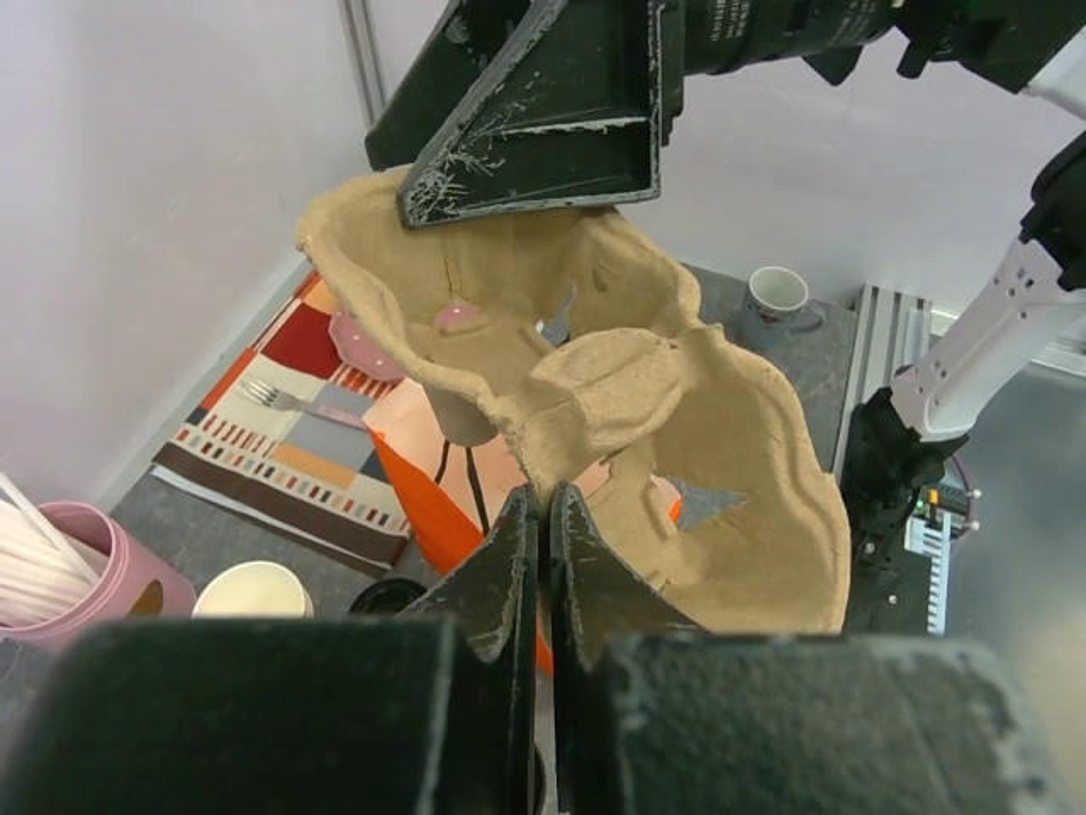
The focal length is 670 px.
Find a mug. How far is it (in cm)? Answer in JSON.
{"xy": [774, 301], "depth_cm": 79.9}
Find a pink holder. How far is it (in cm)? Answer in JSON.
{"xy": [138, 584], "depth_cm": 54.4}
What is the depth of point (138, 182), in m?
0.65
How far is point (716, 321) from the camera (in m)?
0.86
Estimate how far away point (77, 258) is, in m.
0.61
